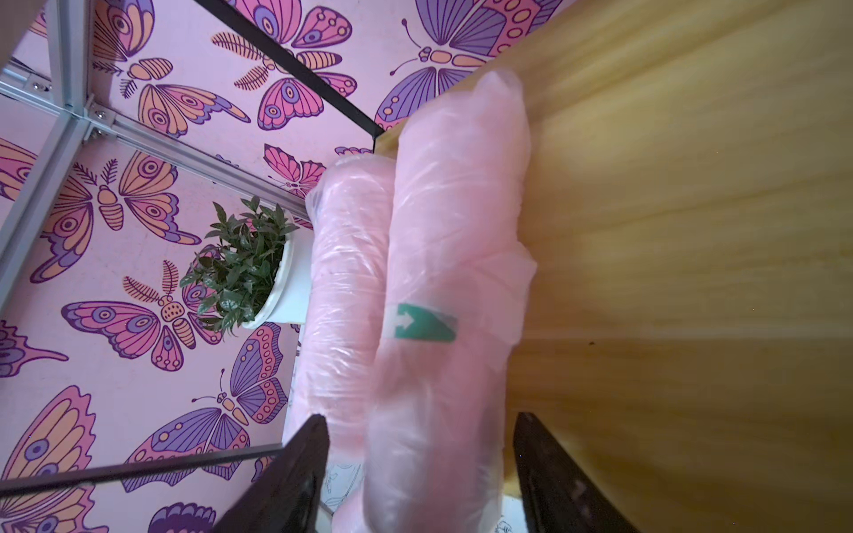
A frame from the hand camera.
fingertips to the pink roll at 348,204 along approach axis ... 8.4cm.
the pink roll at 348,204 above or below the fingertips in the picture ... Above.
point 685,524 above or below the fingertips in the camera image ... Below.
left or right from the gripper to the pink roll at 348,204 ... Left.
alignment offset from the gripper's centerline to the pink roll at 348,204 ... Left 3.7cm and up 4.4cm.
